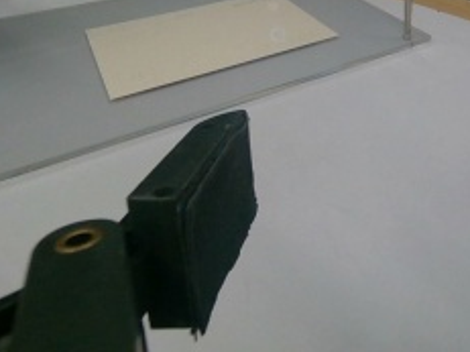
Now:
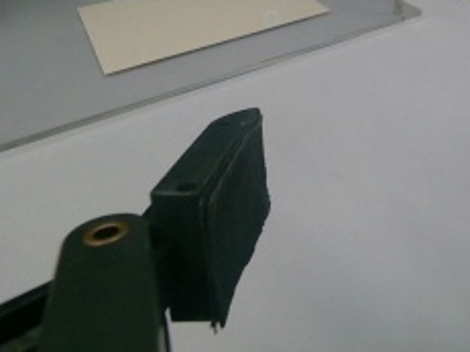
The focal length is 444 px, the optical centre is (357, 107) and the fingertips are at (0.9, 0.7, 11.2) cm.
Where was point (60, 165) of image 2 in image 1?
[62, 196]
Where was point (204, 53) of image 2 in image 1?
[212, 78]
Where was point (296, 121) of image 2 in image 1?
[303, 148]
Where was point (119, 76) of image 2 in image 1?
[125, 101]
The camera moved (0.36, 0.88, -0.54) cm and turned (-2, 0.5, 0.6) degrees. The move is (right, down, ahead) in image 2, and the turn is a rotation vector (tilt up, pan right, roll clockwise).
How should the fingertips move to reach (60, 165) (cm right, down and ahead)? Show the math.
Same point in image 1: (62, 196)
Lens distortion: small
With the camera's turn undone = (62, 196) rotated by (2, -0.5, -0.6) degrees = (59, 184)
Shift in y = 184 - 165 = 19 px
Pixels from centre = 184 - 107 = 77 px
Depth = (focal length * move down - pixels from centre * move ahead) / shift = (444 * 0.88 - 77 * (-0.54)) / 19 = (390.72 - (-41.58)) / 19 = 432.3 / 19 = 22.8 cm
Right of the camera ≈ -15.4 cm
Down from the camera ≈ 3.0 cm
From the fingertips = (right, down, depth) - fingertips = (-15.4, 3.0, 22.8) - (0.9, 0.7, 11.2) = (-16.3, 2.3, 11.6) cm
Between the fingers? no
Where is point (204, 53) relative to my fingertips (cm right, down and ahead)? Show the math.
Same point in image 1: (212, 78)
Lens distortion: small
With the camera's turn undone = (212, 78) rotated by (2, -0.5, -0.6) degrees = (207, 64)
Shift in y = 64 - 53 = 11 px
Pixels from centre = 64 - 107 = -43 px
Depth = (focal length * move down - pixels from centre * move ahead) / shift = (444 * 0.88 - (-43) * (-0.54)) / 11 = (390.72 - 23.22) / 11 = 367.5 / 11 = 33.4 cm
Right of the camera = (x - centre x) * depth / focal length = (204 - 357) * 33.4 / 444 = -11.5 cm
Down from the camera = (y - centre y) * depth / focal length = (53 - 107) * 33.4 / 444 = -4.1 cm
From the fingertips = (right, down, depth) - fingertips = (-11.5, -4.1, 33.4) - (0.9, 0.7, 11.2) = (-12.4, -4.8, 22.2) cm
Between the fingers? no
